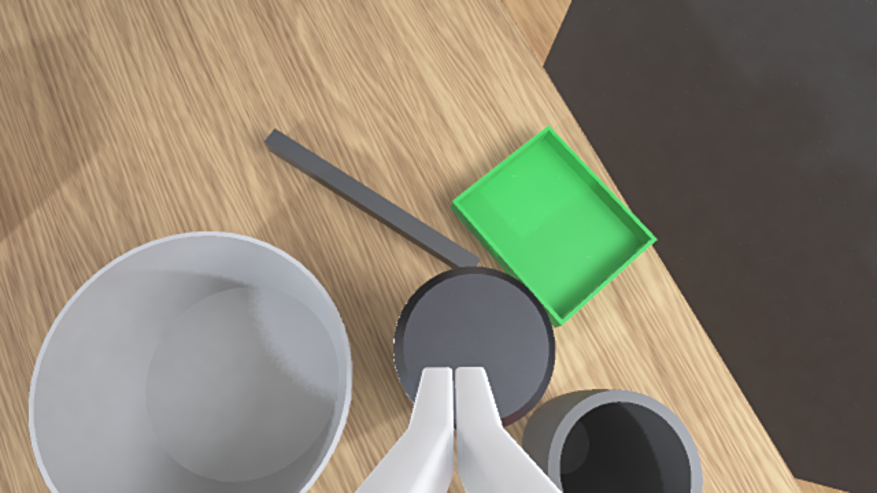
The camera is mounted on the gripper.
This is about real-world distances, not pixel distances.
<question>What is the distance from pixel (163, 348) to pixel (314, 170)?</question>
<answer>~5.5 inches</answer>
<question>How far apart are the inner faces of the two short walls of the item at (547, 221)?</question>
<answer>~3.9 inches</answer>
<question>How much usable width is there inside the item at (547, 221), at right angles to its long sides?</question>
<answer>~3.2 inches</answer>
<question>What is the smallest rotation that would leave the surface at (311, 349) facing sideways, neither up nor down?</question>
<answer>~90 deg</answer>
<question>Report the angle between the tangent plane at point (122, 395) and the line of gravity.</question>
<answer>~15 deg</answer>
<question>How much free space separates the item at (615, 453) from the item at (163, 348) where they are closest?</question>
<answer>~3.5 inches</answer>
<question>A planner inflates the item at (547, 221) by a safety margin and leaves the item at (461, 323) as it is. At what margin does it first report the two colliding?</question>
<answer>~1.2 inches</answer>
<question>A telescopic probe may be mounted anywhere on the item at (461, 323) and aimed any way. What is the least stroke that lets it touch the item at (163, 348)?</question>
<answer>~0.8 inches</answer>
